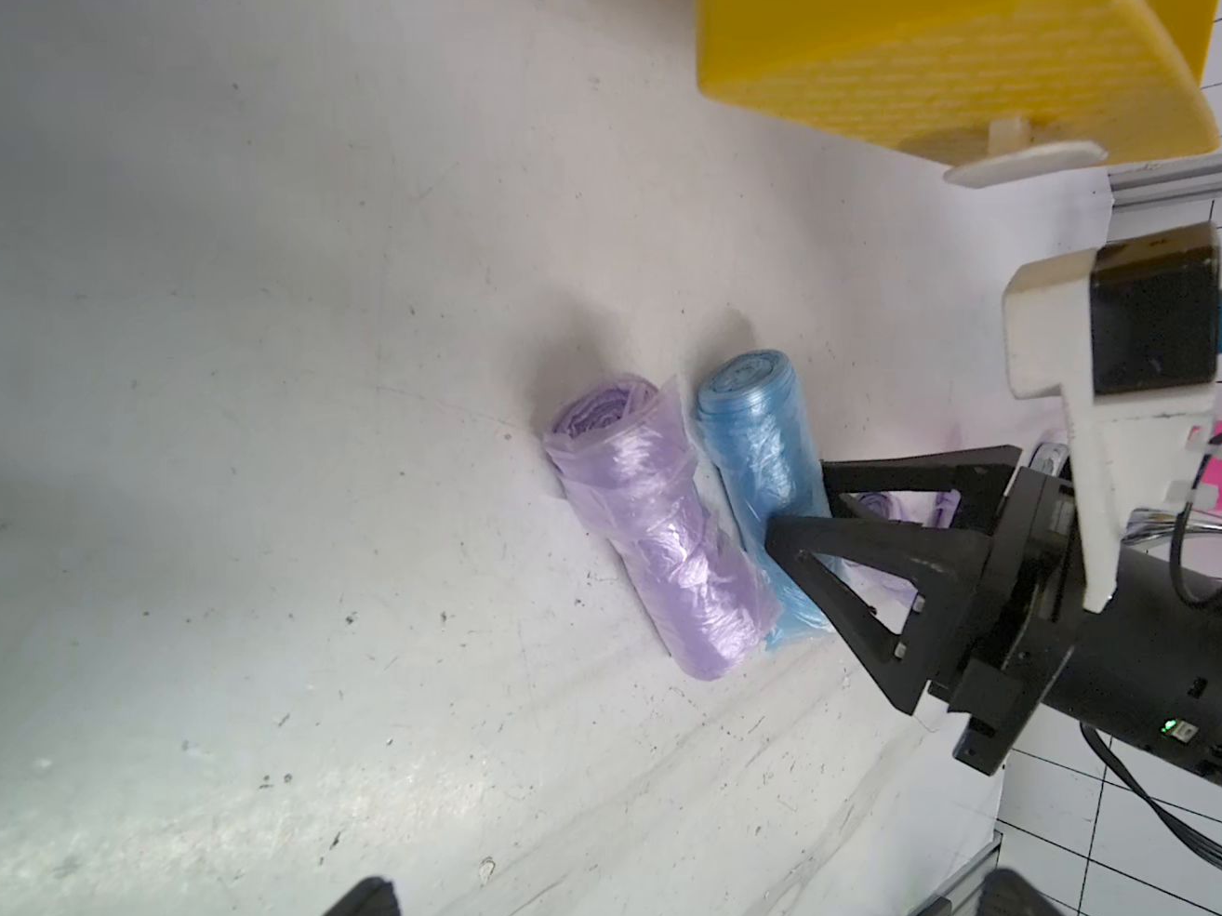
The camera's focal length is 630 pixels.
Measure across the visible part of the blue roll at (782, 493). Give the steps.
True size ≈ 3.6 cm
Opposite edges: (732, 509), (821, 481)
Size in the image = √((821 − 732)² + (509 − 481)²) = 93 px
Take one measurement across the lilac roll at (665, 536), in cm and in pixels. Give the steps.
True size ≈ 10.2 cm
Opposite edges: (593, 389), (731, 668)
Size in the image = √((731 − 593)² + (668 − 389)²) = 311 px
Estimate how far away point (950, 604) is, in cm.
19.5
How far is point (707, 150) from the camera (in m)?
0.217
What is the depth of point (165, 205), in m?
0.117
